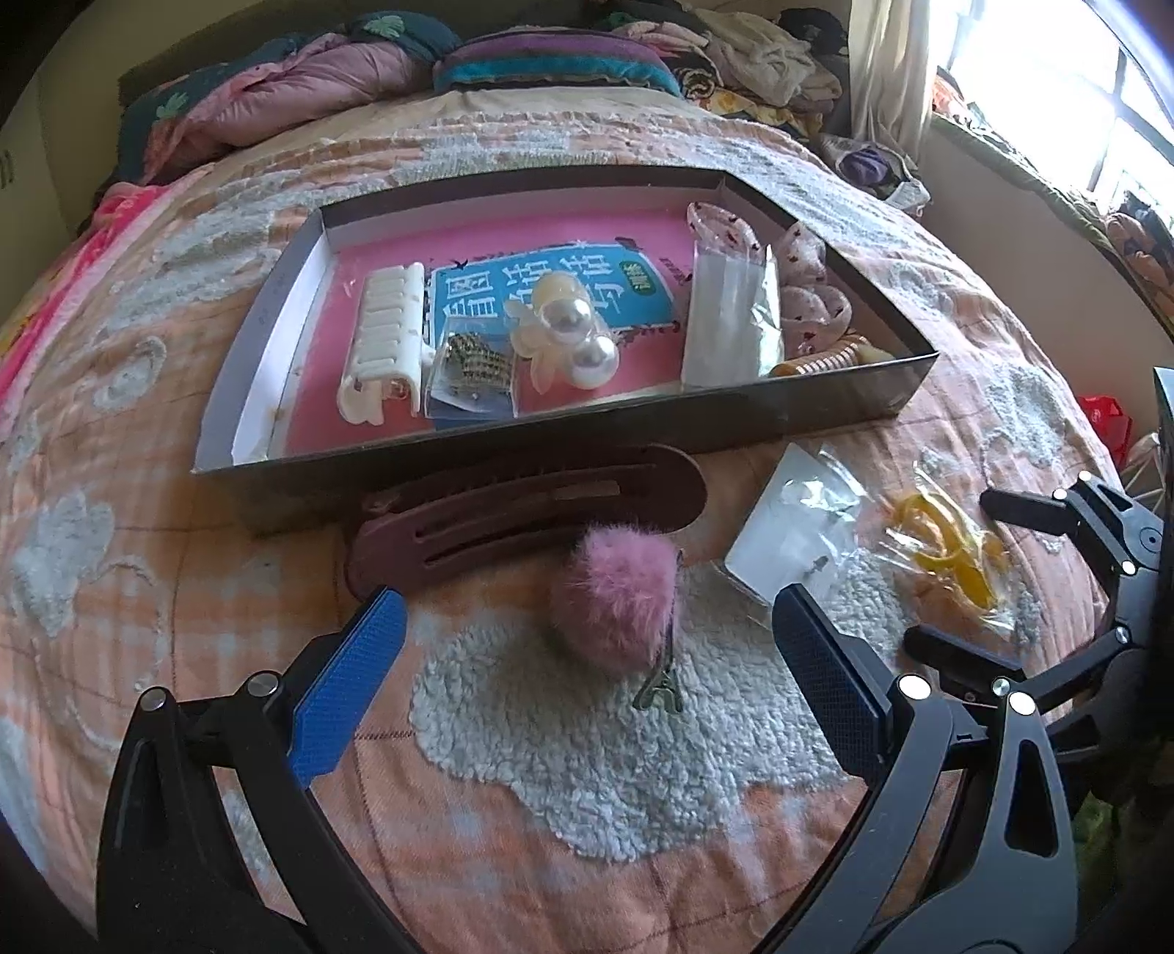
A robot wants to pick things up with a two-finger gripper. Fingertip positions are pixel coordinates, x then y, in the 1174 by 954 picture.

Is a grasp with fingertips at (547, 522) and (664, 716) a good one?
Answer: No

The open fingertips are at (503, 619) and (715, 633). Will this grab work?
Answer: Yes

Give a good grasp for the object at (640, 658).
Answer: [[528, 561], [707, 663]]

